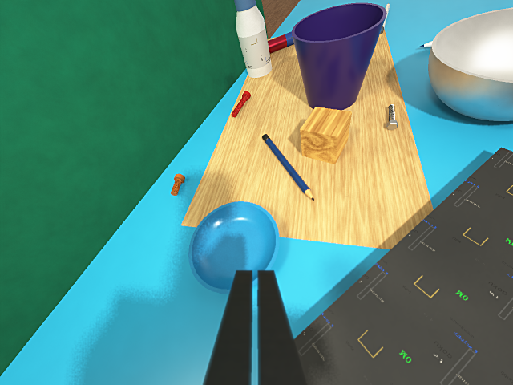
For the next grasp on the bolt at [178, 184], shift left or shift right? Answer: Looks like left.
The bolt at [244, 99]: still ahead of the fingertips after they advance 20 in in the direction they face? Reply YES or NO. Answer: NO
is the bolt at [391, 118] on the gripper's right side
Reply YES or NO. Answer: YES
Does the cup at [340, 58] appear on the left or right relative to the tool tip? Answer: Right, judging by the image.
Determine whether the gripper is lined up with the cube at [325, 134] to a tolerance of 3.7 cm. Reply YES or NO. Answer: NO
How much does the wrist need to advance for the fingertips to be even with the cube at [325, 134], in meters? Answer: Around 0.127 m forward.
